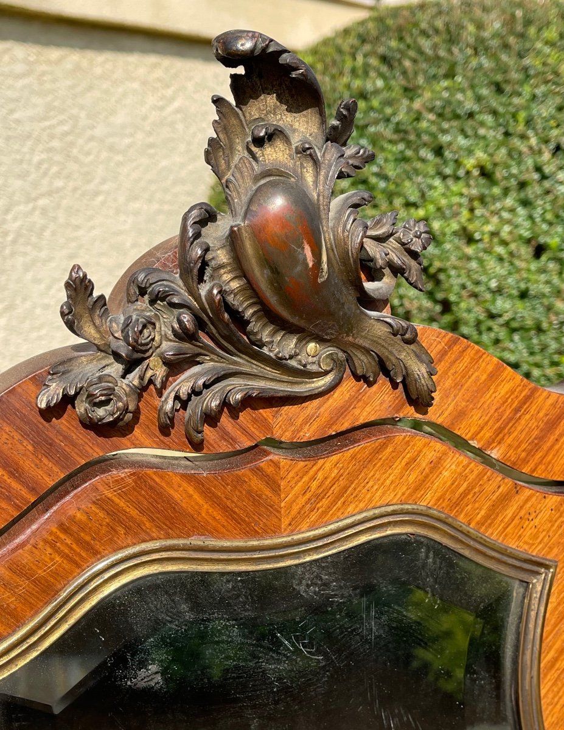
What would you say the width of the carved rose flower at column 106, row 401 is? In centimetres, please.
around 3.1 centimetres
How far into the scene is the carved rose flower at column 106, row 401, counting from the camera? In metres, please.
around 0.502 metres
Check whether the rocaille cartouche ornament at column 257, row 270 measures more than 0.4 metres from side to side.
no
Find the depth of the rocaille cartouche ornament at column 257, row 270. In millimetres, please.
around 511 millimetres
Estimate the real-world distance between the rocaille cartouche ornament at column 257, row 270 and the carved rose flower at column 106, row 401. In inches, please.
around 3.9 inches
